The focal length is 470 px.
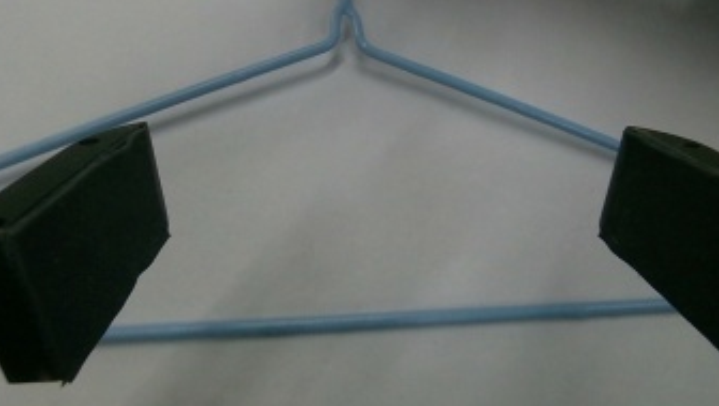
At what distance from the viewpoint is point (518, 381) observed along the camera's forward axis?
0.14 meters

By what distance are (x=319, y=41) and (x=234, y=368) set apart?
0.407 ft

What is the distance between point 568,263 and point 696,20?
15.2 centimetres

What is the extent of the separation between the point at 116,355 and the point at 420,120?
0.12 meters

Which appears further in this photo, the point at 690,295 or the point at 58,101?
the point at 58,101

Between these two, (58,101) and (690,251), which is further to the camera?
(58,101)

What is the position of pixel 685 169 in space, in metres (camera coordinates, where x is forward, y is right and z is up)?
(0.075, 0.053, 0.005)

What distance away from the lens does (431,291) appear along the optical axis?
0.15m

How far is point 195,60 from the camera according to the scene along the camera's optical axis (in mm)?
172

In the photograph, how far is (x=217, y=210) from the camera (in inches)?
5.93

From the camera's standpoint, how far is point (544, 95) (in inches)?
7.37

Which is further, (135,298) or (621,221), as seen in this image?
(135,298)

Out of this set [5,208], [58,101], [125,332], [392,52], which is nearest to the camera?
[5,208]

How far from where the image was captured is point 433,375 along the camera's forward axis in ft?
0.46

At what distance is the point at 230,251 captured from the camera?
146mm

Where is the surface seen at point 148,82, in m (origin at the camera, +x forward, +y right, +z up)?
(0.166, -0.076, 0.044)

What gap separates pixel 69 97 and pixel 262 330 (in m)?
0.11

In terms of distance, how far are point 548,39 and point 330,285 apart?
144 millimetres

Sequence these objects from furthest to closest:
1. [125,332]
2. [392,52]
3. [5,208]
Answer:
[392,52], [125,332], [5,208]

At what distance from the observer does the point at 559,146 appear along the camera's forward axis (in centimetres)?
17.8

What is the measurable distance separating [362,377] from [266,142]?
0.08 m

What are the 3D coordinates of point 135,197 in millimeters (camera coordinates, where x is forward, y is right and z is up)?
(81, -39, 1)

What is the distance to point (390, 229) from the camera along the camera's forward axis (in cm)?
15.6
